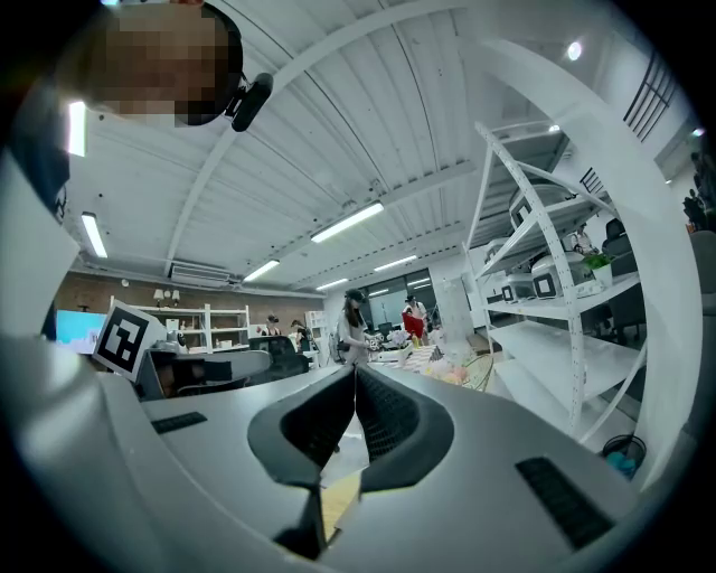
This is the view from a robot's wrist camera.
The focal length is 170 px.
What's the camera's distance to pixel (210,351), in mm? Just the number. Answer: 2755
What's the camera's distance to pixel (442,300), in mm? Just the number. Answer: 4698
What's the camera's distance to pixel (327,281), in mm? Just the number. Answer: 4899
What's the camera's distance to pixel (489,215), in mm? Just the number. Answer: 1280
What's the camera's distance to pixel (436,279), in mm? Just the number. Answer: 4819
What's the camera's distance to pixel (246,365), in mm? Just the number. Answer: 147
